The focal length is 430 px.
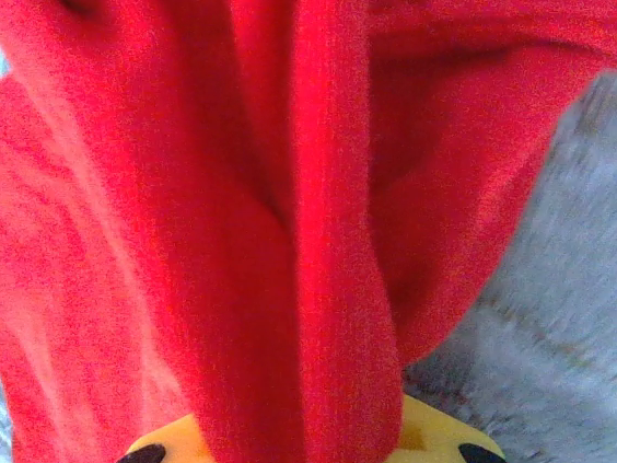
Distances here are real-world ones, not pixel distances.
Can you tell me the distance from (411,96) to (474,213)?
0.100 ft

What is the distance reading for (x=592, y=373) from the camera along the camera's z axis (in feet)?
0.311

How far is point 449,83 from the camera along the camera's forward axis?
0.094 m

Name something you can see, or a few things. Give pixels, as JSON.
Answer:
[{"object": "red t-shirt", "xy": [228, 191]}]

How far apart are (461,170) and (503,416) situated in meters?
0.064

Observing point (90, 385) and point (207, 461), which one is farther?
point (90, 385)

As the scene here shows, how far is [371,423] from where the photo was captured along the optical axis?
0.234ft

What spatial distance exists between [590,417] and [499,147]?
0.065 meters

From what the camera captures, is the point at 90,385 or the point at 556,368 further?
the point at 90,385

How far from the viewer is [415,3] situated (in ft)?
0.303

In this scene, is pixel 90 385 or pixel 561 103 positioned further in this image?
pixel 90 385

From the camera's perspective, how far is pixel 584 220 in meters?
0.091

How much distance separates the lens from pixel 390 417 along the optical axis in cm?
7.2

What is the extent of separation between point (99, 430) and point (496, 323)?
18.9cm

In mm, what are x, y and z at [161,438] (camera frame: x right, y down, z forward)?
(-23, 32, 66)

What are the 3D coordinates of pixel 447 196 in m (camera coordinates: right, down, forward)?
(0.031, -0.008, 0.095)

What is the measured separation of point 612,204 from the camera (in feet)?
0.288

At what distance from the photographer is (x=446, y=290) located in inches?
3.83
